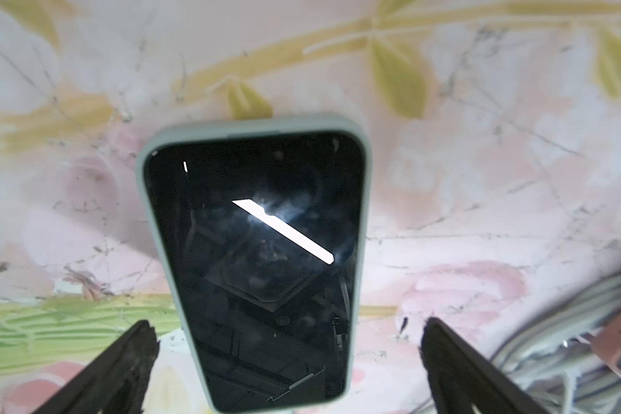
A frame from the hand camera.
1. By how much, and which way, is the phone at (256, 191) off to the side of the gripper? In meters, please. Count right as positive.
-0.010
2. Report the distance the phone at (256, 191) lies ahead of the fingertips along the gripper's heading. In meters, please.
0.016
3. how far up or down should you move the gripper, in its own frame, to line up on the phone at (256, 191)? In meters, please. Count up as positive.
0.043
